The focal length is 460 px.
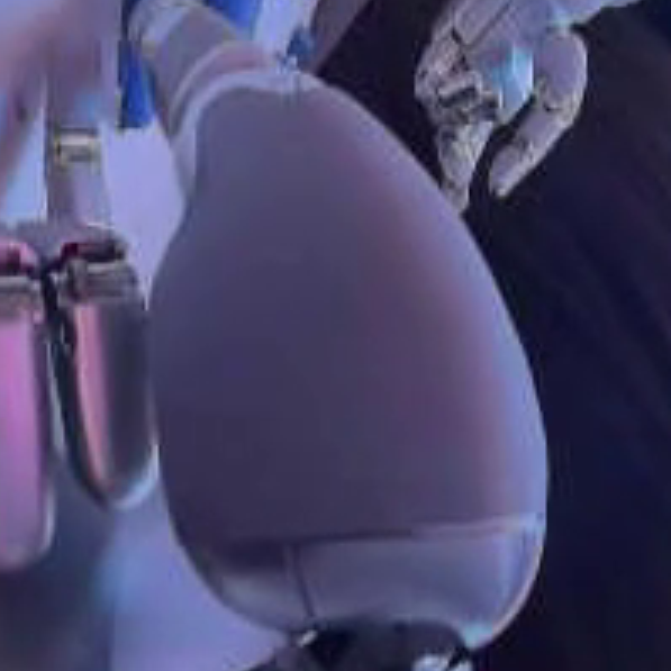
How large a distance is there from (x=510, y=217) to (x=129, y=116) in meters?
1.18

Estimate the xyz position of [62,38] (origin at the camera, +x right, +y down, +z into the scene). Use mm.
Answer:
(-75, -66, 99)

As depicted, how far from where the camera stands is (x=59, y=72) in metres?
0.10

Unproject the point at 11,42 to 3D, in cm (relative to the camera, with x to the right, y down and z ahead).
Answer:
(-7.9, -5.7, 8.2)

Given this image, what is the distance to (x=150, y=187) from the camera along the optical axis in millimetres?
225

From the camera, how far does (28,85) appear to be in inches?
3.80

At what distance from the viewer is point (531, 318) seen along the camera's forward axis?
113.6 cm

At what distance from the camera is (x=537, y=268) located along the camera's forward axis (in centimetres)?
118.2

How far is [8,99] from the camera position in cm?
9.2

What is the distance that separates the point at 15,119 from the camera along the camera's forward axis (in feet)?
0.33

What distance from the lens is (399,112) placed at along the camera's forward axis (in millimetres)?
1073

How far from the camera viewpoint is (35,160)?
0.389ft

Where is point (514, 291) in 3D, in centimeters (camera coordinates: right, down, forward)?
(43.9, -6.4, 112.5)
